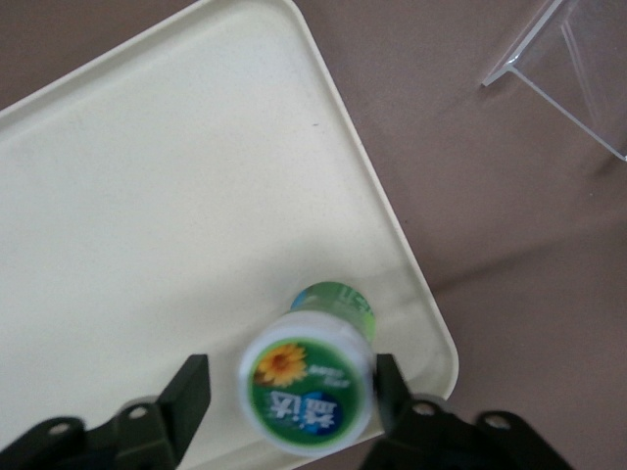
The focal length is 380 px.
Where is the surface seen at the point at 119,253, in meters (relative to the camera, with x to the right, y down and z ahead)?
(-0.125, 0.011, 0.235)

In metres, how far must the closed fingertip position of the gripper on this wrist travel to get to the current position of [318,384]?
0.018

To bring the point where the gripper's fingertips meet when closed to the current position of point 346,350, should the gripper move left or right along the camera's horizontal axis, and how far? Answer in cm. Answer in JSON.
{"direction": "right", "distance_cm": 2.0}

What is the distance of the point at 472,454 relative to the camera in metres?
0.092

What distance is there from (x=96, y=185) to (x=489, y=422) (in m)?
0.240

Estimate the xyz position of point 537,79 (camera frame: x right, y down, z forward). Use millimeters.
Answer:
(123, -87, 209)

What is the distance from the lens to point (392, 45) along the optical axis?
214 millimetres

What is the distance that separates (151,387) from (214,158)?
0.499 feet

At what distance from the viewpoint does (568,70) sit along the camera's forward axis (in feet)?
0.681

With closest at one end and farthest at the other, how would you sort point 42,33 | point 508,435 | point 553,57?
point 508,435, point 553,57, point 42,33

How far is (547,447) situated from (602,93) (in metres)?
0.205

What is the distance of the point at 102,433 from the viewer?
0.335 ft

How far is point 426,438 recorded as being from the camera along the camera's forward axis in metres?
0.089

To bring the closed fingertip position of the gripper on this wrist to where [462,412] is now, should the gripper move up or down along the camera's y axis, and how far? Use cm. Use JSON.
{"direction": "down", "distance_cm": 5.5}

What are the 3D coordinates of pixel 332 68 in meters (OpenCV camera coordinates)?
(0.009, -0.097, 0.218)

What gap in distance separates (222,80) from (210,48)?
2.0 centimetres

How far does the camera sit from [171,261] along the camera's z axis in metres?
0.233

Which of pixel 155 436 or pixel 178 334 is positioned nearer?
pixel 155 436

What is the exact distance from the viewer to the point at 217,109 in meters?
0.223

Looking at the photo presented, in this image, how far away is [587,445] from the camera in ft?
0.739

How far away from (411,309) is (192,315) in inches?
5.31

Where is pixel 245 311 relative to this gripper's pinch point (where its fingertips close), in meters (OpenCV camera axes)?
(-0.035, -0.006, 0.078)

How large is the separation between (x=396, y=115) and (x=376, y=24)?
2.05 inches

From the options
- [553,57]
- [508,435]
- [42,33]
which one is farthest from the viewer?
[42,33]

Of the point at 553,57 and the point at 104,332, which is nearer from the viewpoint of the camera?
the point at 553,57

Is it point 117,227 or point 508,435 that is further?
point 117,227

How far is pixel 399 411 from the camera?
0.348 feet
